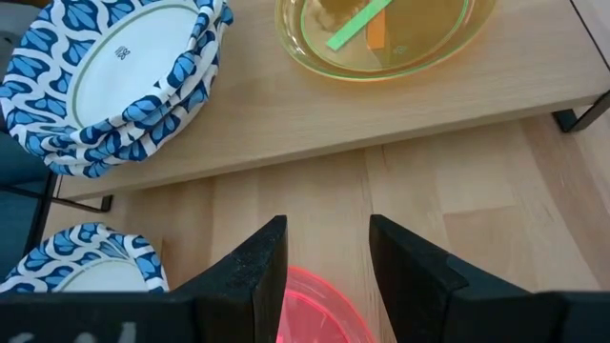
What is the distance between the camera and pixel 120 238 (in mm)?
232

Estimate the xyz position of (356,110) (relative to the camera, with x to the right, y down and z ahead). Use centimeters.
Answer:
(3.8, -4.3, 21.1)

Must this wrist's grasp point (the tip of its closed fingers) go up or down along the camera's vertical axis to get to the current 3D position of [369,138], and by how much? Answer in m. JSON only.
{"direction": "up", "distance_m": 0.041}

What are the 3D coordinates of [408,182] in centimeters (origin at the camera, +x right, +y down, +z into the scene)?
(8.0, 0.7, 23.1)

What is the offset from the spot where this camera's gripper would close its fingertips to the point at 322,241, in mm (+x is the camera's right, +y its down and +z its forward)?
(5, 33, 124)

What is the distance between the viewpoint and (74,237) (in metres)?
0.248

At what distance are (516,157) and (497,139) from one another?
1.8cm

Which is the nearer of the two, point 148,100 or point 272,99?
point 148,100

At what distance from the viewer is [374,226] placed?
100 millimetres

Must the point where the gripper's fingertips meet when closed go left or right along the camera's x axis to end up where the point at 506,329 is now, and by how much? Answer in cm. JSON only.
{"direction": "right", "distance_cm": 2.0}

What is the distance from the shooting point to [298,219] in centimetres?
24.4

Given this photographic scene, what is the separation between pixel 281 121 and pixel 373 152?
0.254 feet

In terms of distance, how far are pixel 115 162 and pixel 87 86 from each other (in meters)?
0.109

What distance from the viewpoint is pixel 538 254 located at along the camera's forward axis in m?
0.194

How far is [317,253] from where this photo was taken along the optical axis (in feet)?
0.759

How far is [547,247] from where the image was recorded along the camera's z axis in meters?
0.193

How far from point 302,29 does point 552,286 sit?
248 millimetres

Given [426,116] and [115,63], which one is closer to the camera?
[426,116]

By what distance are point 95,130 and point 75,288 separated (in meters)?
0.181

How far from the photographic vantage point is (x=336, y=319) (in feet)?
0.695

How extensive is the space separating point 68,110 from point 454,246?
307mm

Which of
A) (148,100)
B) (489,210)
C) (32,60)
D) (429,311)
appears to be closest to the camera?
(429,311)

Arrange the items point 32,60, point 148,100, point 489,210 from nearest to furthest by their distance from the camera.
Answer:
point 148,100, point 489,210, point 32,60

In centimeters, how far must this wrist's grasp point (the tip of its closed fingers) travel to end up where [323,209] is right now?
13.3

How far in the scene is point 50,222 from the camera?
319 mm

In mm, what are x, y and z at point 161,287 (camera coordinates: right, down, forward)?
(-97, 79, 213)

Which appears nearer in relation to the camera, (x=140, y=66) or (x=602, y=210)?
(x=602, y=210)
